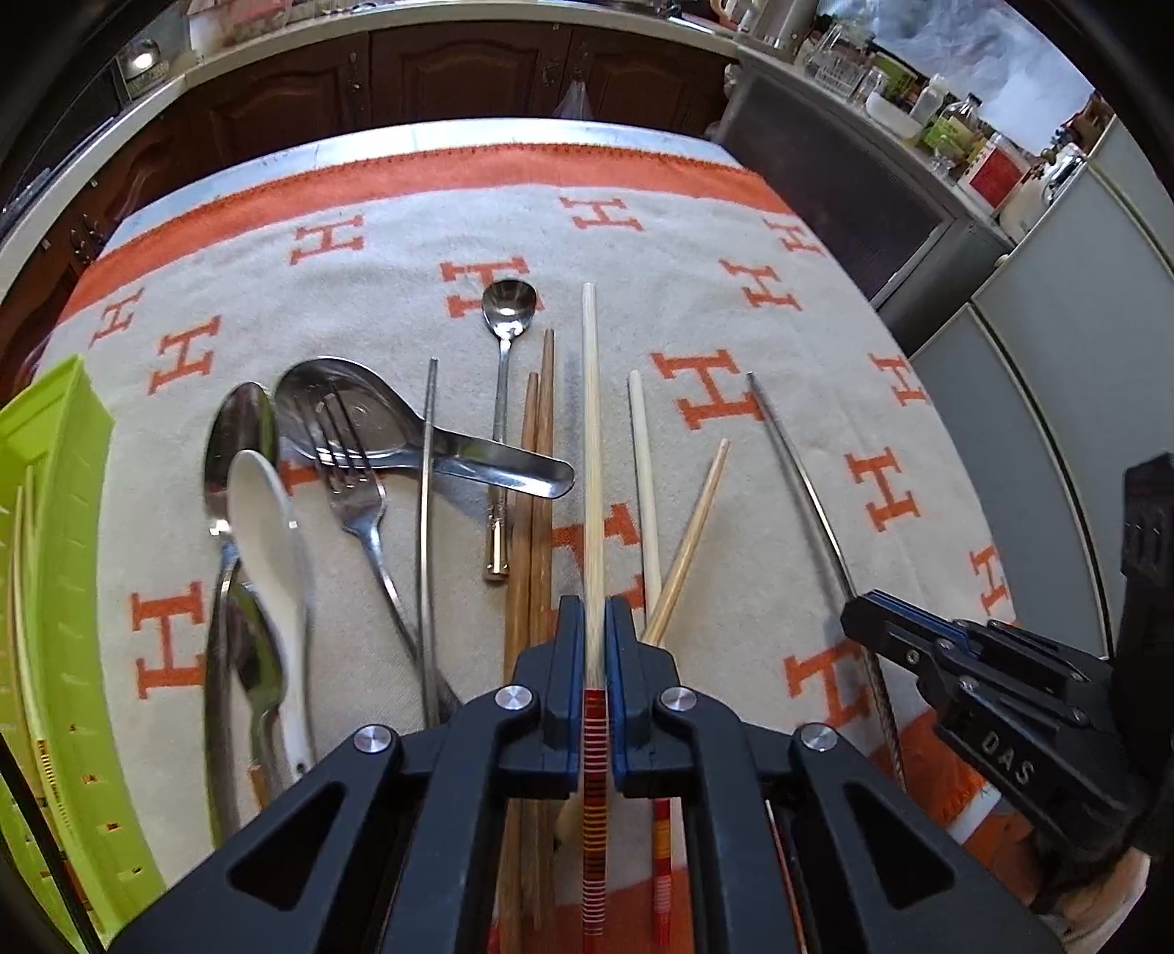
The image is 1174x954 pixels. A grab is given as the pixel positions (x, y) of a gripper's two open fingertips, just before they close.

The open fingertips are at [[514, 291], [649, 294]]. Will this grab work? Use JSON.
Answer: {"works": false, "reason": "finger_hits_object"}

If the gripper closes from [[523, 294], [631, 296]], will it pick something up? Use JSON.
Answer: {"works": false, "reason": "finger_hits_object"}

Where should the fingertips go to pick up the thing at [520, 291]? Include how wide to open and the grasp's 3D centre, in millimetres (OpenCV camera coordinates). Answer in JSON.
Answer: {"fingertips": [[459, 305], [556, 311]], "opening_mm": 47, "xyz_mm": [-37, -91, 200]}

